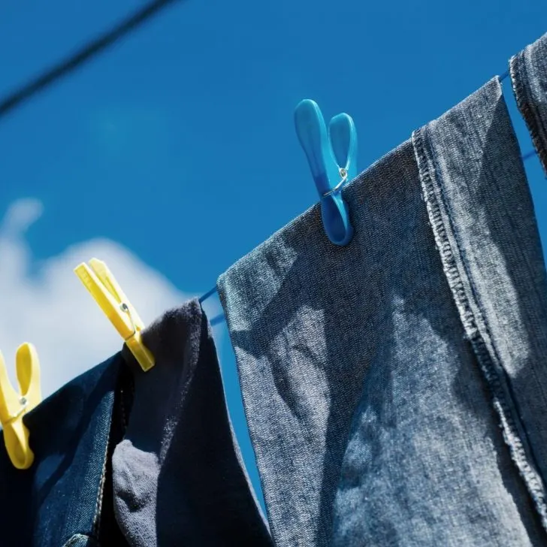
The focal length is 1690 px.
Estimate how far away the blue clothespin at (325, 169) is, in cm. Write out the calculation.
Opposite edges: (306, 99), (348, 243)
True size ≈ 7.3 cm
Apparent size = √((348 − 306)² + (243 − 99)²) = 150 px
Depth = focal length × true size / apparent size = 1690 × 7.3 / 150 = 82.2 cm
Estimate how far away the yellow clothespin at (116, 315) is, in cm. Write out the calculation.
Opposite edges: (83, 262), (155, 364)
True size ≈ 6.7 cm
Apparent size = √((155 − 83)² + (364 − 262)²) = 125 px
Depth = focal length × true size / apparent size = 1690 × 6.7 / 125 = 90.6 cm
